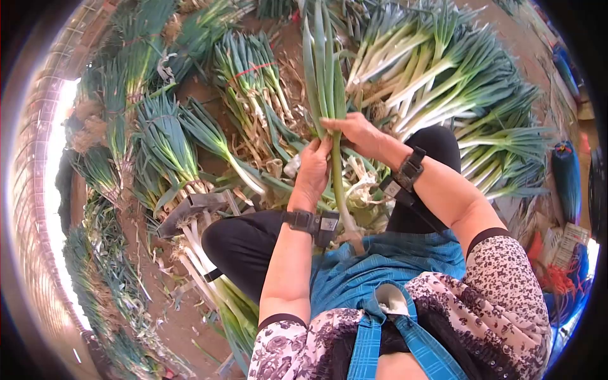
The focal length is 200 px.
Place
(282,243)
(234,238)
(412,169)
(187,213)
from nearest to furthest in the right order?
(412,169)
(282,243)
(234,238)
(187,213)

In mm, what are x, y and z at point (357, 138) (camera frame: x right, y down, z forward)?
(89, -102, 336)

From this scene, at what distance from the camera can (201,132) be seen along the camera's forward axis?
2.898 ft

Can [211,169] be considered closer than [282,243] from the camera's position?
No

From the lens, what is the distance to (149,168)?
79.6 centimetres

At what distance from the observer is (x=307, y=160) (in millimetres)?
357

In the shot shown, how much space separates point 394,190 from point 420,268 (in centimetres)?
15.8

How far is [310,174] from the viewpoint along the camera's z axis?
0.345 m

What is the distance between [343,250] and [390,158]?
26.6 centimetres

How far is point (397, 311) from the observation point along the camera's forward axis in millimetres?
186

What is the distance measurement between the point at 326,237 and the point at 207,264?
512 mm

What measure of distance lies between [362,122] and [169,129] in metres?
0.980

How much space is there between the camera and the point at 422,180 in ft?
0.929

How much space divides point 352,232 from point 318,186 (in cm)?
11.5

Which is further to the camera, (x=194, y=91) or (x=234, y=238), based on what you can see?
(x=194, y=91)

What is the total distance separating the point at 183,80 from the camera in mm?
928

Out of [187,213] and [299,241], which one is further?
[187,213]

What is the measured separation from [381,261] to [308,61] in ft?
1.556

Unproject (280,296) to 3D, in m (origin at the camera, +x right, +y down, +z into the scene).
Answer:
(-0.045, 0.170, 0.292)

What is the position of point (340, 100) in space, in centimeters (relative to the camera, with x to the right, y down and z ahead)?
(6.7, -19.4, 36.4)

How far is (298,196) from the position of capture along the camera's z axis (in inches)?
13.96

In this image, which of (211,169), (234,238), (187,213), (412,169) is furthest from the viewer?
(211,169)

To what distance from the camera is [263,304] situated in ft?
0.949
